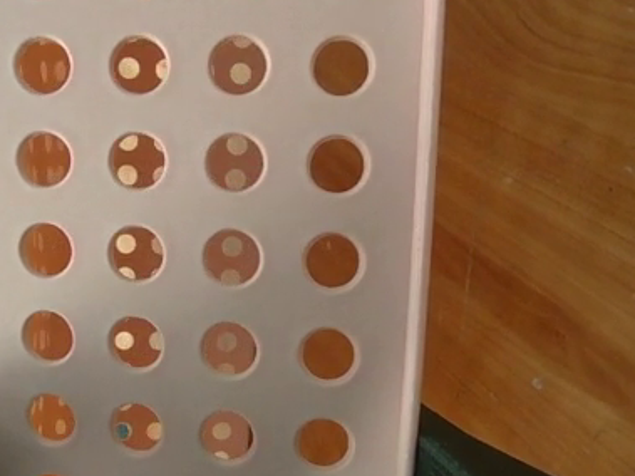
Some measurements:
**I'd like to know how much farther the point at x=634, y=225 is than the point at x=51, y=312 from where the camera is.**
approx. 7.9 centimeters

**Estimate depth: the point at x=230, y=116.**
approx. 10.1 centimeters

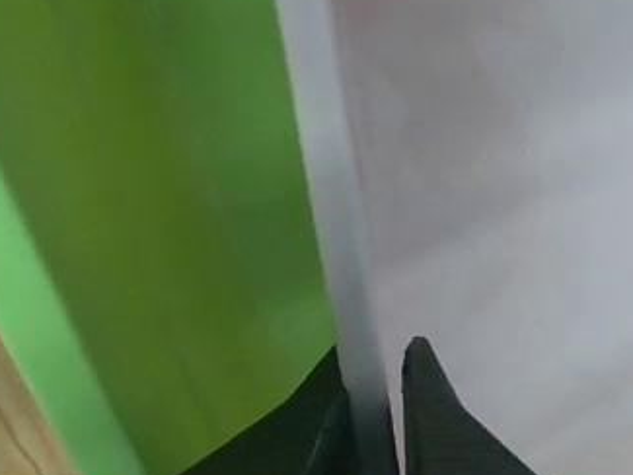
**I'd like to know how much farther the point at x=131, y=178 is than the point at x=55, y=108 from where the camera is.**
approx. 3.3 centimeters

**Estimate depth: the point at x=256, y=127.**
approx. 18.3 centimeters

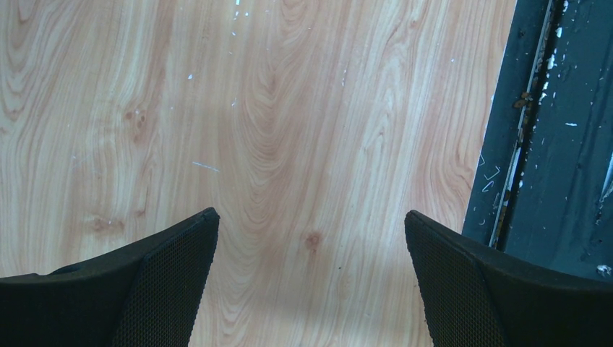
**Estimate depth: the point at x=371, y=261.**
approx. 25.1 centimeters

